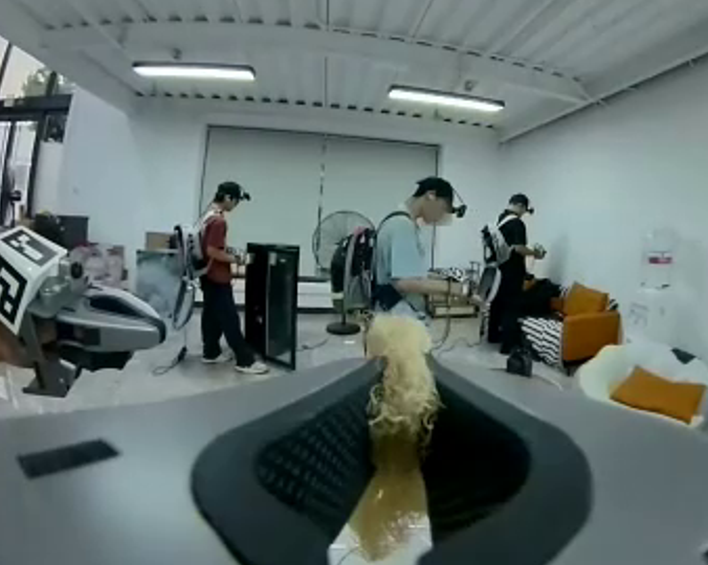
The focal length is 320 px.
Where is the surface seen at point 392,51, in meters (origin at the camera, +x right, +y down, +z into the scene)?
(0.271, -1.917, 2.174)

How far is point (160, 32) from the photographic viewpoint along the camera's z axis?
2040 millimetres

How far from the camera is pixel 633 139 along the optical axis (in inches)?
79.69

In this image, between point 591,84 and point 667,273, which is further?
point 591,84

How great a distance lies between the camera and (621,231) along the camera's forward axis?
2.353 m

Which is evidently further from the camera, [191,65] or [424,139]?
[424,139]

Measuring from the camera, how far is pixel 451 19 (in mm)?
1780

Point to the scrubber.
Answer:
(390, 453)

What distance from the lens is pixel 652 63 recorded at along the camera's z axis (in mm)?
1475

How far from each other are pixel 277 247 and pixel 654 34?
367.0cm

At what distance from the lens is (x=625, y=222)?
2.292m

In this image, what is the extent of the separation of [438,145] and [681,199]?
10.867ft

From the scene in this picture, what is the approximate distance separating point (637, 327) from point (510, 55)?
2.614 m

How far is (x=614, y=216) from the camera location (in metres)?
2.409

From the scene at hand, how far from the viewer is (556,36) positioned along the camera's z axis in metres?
1.689

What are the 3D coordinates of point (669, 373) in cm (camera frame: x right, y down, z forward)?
(212.0, 78.6, 160.1)

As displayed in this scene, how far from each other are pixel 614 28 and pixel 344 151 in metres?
3.663

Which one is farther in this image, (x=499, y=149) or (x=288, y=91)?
(x=499, y=149)
